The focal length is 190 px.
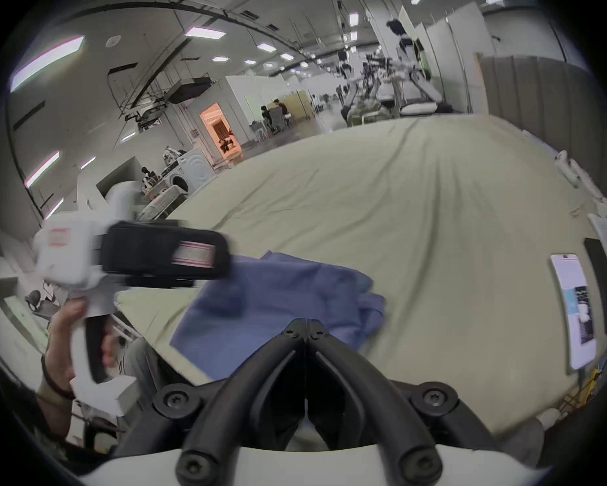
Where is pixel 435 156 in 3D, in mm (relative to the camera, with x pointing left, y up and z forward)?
(-296, 192, 324)

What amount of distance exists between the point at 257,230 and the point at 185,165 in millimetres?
2751

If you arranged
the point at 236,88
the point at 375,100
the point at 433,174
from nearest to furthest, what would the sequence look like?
the point at 433,174 → the point at 375,100 → the point at 236,88

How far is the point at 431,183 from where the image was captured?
26.8cm

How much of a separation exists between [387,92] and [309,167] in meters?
5.07

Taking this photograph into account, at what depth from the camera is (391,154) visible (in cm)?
40.3

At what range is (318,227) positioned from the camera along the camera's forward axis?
0.974 ft

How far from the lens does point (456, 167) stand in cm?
27.0

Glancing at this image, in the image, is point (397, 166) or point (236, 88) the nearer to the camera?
point (397, 166)

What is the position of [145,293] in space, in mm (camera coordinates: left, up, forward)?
(441, -140, 391)

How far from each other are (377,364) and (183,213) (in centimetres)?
95.5

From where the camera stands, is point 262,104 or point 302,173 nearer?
point 302,173

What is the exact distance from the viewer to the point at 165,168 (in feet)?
7.50

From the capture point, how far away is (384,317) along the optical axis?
15.8 centimetres

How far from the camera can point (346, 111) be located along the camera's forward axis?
3037 mm

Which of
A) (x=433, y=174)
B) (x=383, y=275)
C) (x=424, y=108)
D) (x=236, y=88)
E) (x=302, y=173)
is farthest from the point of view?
(x=236, y=88)

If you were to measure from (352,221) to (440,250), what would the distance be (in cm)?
13.5

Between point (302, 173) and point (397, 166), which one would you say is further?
point (302, 173)

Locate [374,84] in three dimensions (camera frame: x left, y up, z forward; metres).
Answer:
(-1.765, 3.942, 3.347)

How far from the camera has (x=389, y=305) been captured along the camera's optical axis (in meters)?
0.17

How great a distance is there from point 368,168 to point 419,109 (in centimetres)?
219.3

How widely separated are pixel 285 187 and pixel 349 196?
0.20 m

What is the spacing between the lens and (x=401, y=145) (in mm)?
424
